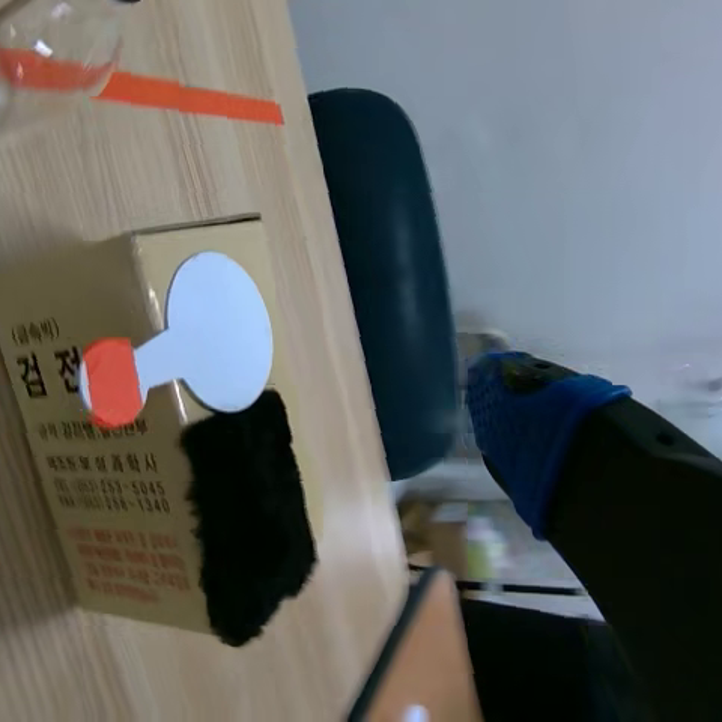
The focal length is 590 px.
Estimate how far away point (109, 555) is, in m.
0.28
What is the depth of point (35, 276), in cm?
26.3
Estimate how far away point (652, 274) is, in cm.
189.4
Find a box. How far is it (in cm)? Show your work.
Location: (116, 485)
Endpoints: (119, 238), (210, 629)
Size in the image = sqrt((210 - 119)^2 + (629 - 238)^2) = 401 px
Real size: about 17.2 cm
Depth = focal length * real size / size in the image = 590 * 17.2 / 401 = 25.3 cm
